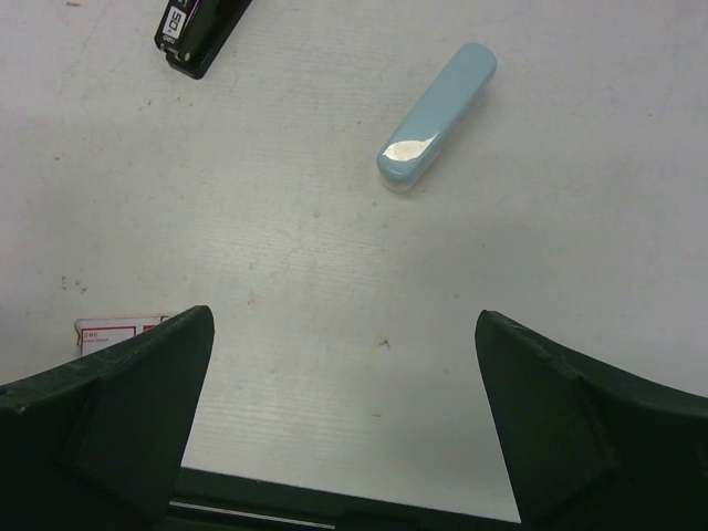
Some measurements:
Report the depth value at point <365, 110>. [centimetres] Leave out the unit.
33
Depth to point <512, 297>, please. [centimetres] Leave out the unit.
31
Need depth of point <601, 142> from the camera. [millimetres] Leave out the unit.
318
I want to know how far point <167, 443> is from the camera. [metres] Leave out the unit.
0.11
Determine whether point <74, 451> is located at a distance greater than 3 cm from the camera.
yes
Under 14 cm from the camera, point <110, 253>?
no
